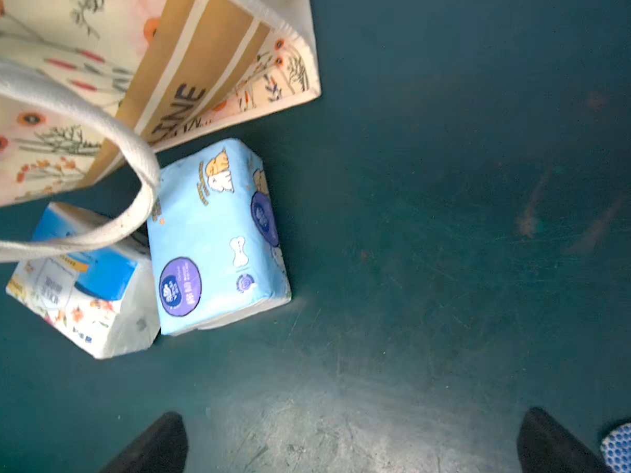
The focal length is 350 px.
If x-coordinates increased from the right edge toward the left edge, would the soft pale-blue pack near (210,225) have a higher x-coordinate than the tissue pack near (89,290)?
no
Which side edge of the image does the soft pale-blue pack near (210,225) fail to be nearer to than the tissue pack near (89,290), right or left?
left
